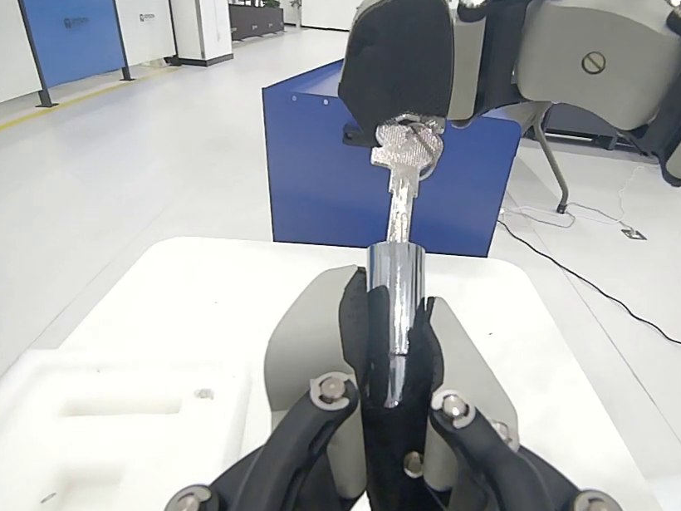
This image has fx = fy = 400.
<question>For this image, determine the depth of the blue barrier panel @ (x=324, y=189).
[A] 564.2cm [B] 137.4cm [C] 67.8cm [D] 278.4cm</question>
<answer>C</answer>
